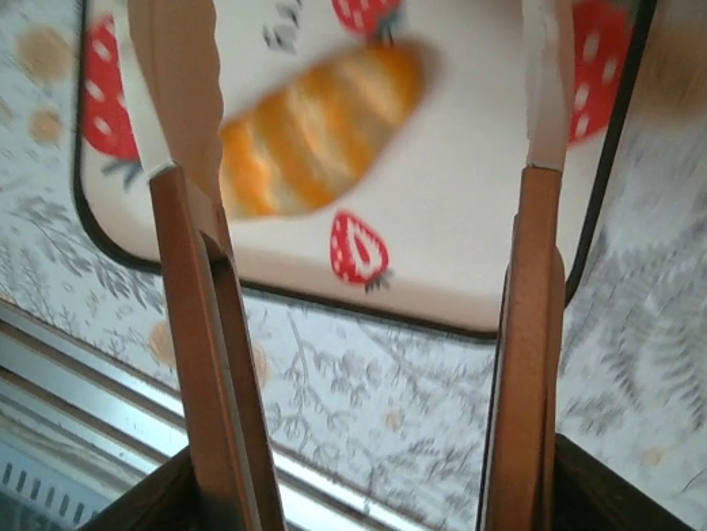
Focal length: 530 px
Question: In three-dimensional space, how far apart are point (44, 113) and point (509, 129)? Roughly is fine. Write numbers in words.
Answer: twenty-six centimetres

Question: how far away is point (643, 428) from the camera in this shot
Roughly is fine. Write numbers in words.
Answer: twenty-six centimetres

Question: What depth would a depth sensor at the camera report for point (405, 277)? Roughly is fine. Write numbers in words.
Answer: twenty-seven centimetres

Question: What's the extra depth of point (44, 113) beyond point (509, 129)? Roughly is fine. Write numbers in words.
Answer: five centimetres

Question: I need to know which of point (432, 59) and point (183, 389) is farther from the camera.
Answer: point (432, 59)

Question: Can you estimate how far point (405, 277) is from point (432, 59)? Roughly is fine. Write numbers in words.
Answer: eleven centimetres

